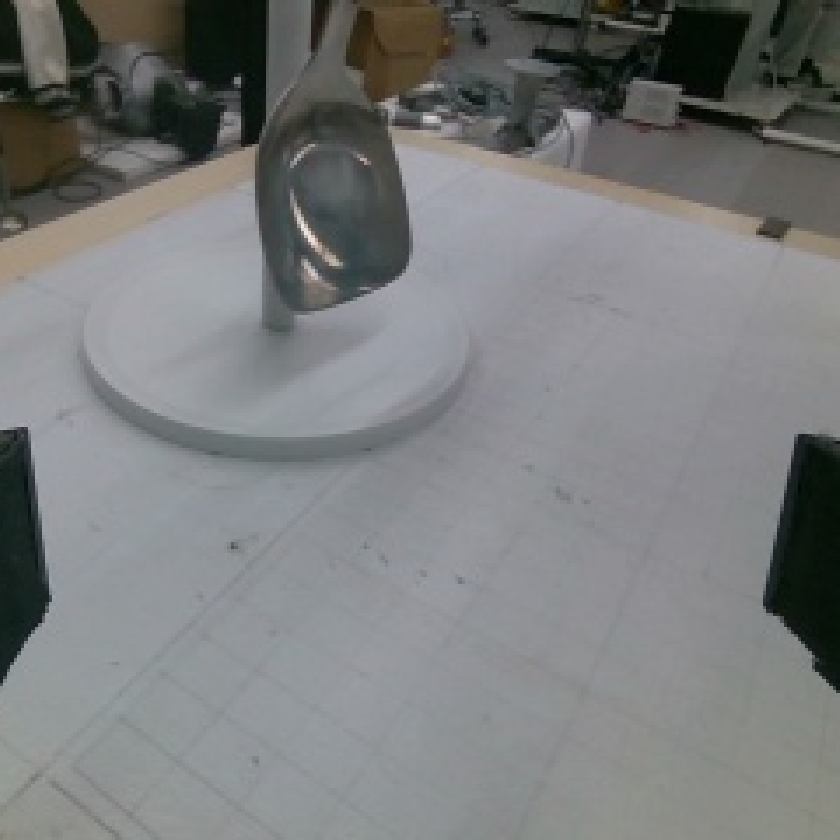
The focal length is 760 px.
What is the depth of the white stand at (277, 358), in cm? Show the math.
True span ≈ 19.9 cm
Endpoints: (84, 326), (457, 389)
Apparent span = √((457 − 84)² + (389 − 326)²) = 378 px
Depth = focal length × true span ÷ apparent span = 760 × 19.9 ÷ 378 = 40.0 cm
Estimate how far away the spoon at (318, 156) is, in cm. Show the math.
True span ≈ 6.1 cm
Endpoints: (256, 167), (391, 145)
Apparent span = √((391 − 256)² + (167 − 145)²) = 137 px
Depth = focal length × true span ÷ apparent span = 760 × 6.1 ÷ 137 = 33.8 cm
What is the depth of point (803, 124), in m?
3.39
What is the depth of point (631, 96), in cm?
323.8
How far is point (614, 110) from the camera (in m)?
3.35
